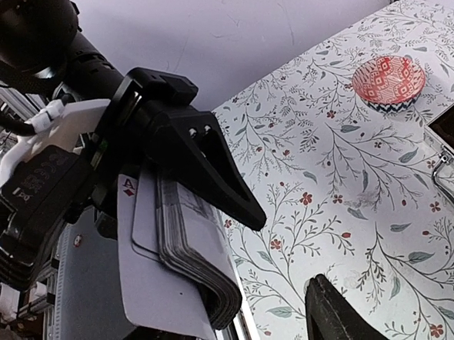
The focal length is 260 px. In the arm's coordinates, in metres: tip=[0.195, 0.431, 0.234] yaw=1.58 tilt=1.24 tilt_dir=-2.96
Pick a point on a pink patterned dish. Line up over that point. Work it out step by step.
Pink patterned dish: at (388, 82)
Going straight down, the gripper lands at: (251, 288)
Gap right in the picture ≈ 0.170 m
Gap up in the picture ≈ 0.326 m
Picture right, in the arm's axes = (cos(yaw), sin(yaw)) = (cos(1.58), sin(1.58)) = (-0.009, 1.000)
Picture up, in the arm's axes = (-sin(yaw), cos(yaw)) = (-1.000, -0.009)
Move = gap right × picture right + gap up × picture up = 0.170 × (-0.009, 1.000) + 0.326 × (-1.000, -0.009) = (-0.328, 0.167) m
New position = tip + move = (0.195, 0.431) + (-0.328, 0.167) = (-0.133, 0.598) m
Distance to move = √((-0.328)² + 0.167²) = 0.368 m
Lined up before moving (within 0.02 m)? 0.368 ≥ 0.02, so no
